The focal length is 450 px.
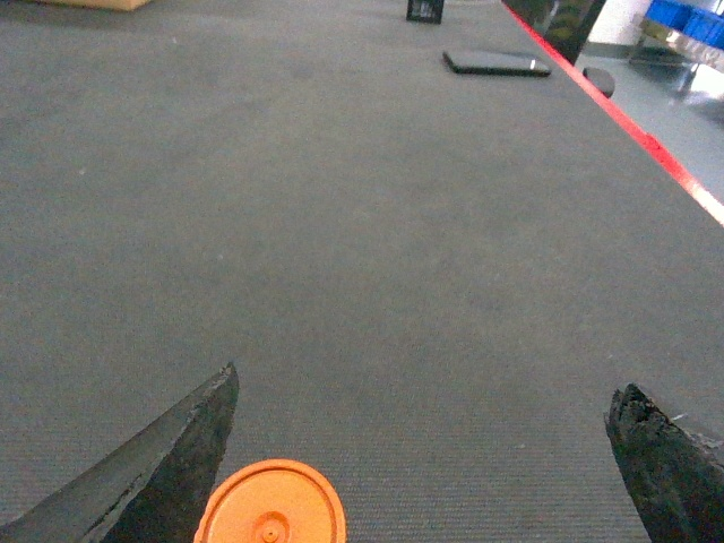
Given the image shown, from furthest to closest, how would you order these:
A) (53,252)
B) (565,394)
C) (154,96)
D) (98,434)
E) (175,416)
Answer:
1. (154,96)
2. (53,252)
3. (565,394)
4. (98,434)
5. (175,416)

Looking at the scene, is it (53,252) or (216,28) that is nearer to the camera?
(53,252)

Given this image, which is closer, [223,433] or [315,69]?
[223,433]

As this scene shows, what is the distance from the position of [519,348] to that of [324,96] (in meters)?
0.456

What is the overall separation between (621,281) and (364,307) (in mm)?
217

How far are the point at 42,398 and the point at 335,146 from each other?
36.4 centimetres

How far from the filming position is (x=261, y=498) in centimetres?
14.4

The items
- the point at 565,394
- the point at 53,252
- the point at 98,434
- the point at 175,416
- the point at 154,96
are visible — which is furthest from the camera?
the point at 154,96

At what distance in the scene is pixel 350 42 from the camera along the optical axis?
809mm

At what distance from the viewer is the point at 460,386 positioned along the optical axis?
0.280m

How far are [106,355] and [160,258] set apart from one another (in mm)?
92

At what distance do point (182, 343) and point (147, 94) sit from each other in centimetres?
42.4

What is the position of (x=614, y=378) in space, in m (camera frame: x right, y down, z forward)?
(0.160, 0.063, 0.296)

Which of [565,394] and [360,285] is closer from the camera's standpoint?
[565,394]

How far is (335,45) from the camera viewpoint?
2.594 ft

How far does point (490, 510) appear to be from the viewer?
22.7 cm

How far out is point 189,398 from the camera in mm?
88

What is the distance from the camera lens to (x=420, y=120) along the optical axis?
58.3 cm

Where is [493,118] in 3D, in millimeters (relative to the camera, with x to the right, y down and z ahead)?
(167, -221, 613)

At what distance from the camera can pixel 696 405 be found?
0.937 feet

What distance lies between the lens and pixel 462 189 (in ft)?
1.514

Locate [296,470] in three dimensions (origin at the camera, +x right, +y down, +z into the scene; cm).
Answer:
(-2.4, 6.3, 15.1)

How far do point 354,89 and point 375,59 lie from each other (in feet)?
0.488
